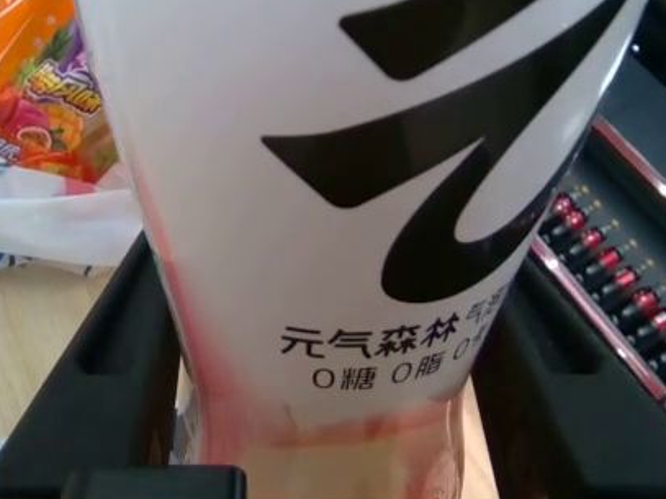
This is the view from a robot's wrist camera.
camera depth of the bottle at pixel (365, 187):
6 cm
distance from the bottle at pixel (365, 187) to pixel (624, 319):
196 cm
pixel (149, 292) depth value:
9 cm
depth reading for pixel (531, 38):
5 cm
pixel (297, 401) depth (from camera):
8 cm
